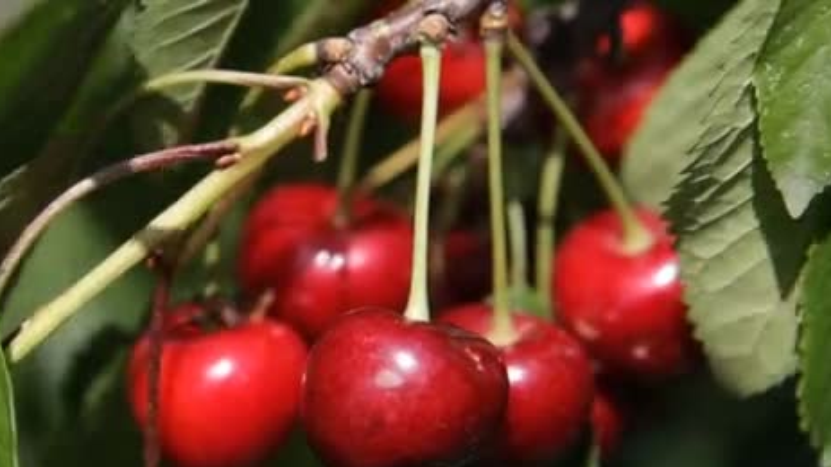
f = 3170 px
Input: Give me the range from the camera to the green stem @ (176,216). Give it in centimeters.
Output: The green stem @ (176,216) sits about 38.0 cm away.
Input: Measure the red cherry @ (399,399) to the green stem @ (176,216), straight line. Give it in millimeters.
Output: About 35 mm apart.
